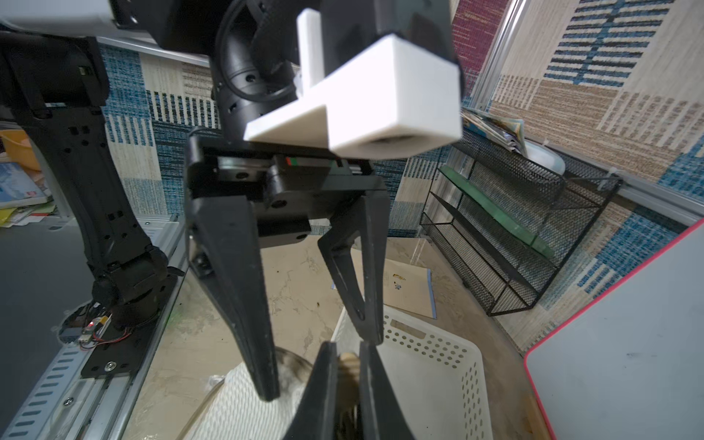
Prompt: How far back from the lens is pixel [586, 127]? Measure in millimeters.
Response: 478 millimeters

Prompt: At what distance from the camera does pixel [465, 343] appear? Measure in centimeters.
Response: 46 centimeters

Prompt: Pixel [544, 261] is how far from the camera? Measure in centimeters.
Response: 52 centimeters

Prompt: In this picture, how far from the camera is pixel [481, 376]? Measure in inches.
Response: 16 inches

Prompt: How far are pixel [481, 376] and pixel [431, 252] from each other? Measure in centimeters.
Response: 44 centimeters

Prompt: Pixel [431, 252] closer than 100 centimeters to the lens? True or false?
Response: true

